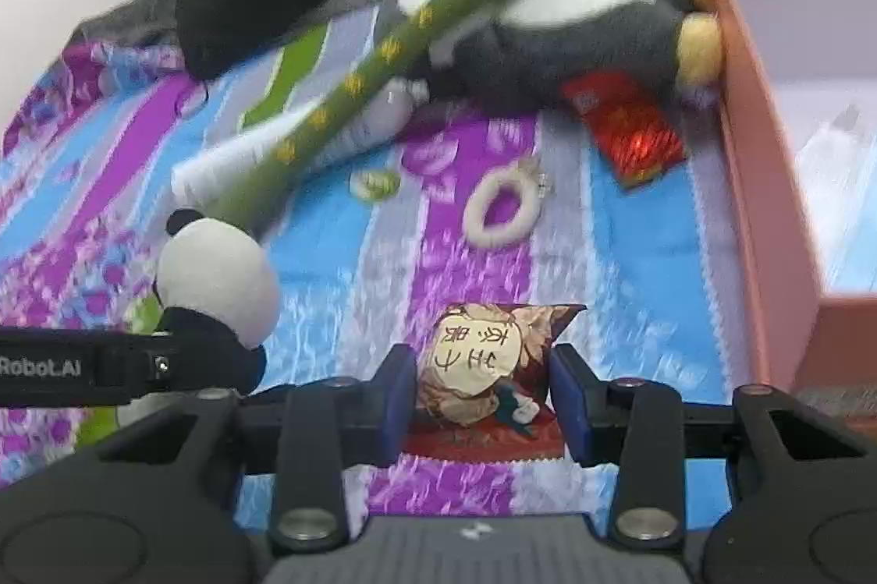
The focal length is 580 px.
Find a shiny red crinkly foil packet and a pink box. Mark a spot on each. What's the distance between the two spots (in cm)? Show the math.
Shiny red crinkly foil packet: at (623, 118), depth ≈ 41.5 cm
Pink box: at (822, 33), depth ≈ 40.4 cm
Difference in the image plane ≈ 19.6 cm
Depth difference = 41.5 - 40.4 = 1.1 cm
Distance = sqrt(difference in the image plane^2 + depth difference^2) = sqrt(19.6^2 + 1.1^2) = 19.6 cm
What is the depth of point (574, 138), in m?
0.44
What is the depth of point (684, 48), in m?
0.37
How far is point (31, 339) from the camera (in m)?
0.10
